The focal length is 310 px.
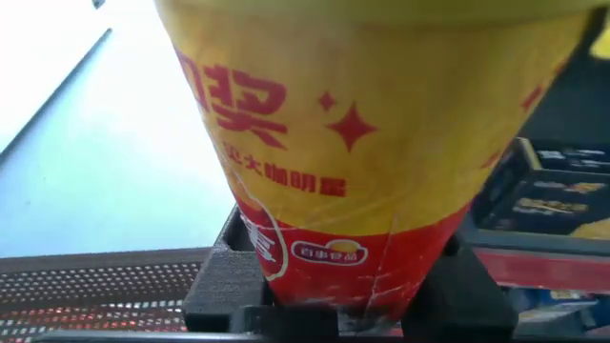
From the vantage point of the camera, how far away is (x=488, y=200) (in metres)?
0.313

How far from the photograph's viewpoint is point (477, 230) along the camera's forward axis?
32.6 centimetres

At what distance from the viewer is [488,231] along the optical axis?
1.070 ft

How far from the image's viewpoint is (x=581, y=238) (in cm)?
32.3

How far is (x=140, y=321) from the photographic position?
0.394 m

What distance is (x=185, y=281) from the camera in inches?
15.02

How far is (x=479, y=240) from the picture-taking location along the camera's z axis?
32.0 centimetres
